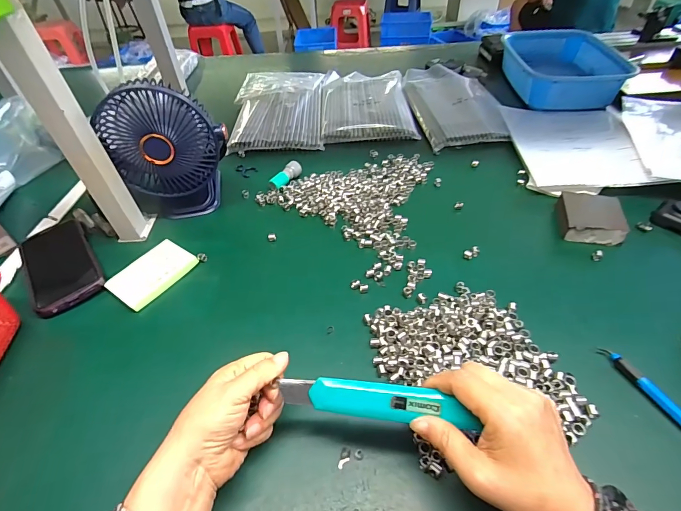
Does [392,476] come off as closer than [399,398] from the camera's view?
No

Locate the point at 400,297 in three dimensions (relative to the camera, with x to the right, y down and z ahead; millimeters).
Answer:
(70, 50, 425)

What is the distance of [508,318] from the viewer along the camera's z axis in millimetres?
390

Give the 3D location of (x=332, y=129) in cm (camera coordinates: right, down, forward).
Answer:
(-1.6, -24.5, 70.5)

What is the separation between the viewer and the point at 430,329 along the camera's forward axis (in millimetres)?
377

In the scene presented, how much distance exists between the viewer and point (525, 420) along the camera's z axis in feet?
0.74

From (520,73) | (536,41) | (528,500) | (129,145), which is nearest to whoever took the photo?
(528,500)

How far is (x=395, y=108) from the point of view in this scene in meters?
0.75

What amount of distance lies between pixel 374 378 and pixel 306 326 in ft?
0.31

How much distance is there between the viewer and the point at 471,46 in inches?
40.86

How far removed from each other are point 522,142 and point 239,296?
55.4cm

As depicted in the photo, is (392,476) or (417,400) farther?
(392,476)

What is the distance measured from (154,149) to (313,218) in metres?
0.23

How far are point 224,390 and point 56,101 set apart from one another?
35.4 cm

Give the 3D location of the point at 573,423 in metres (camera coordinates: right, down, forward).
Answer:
(0.200, 0.144, 0.312)

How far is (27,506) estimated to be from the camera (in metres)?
0.29

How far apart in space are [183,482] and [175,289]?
0.25 m

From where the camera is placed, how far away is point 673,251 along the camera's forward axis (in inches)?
18.32

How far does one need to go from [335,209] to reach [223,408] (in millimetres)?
341

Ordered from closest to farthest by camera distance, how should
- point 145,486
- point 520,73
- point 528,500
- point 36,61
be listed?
point 528,500
point 145,486
point 36,61
point 520,73

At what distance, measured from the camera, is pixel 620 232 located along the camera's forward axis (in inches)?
18.21

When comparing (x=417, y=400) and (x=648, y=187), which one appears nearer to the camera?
(x=417, y=400)

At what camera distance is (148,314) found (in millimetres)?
425
